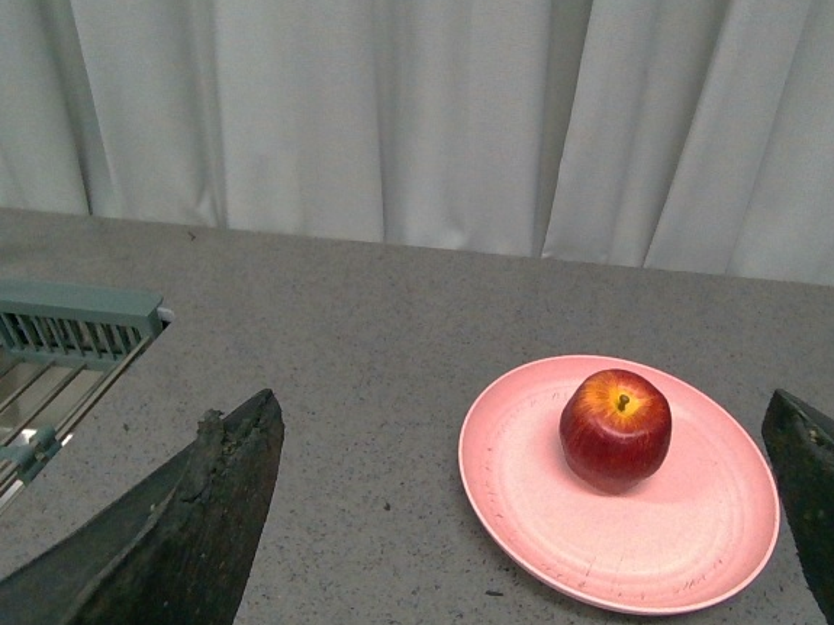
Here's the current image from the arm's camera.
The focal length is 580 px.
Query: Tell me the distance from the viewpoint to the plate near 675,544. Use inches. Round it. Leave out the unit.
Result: 16
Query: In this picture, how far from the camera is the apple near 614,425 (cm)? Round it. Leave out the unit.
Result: 39
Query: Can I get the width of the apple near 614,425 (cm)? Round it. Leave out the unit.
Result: 7
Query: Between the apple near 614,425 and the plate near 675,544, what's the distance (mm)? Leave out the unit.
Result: 93
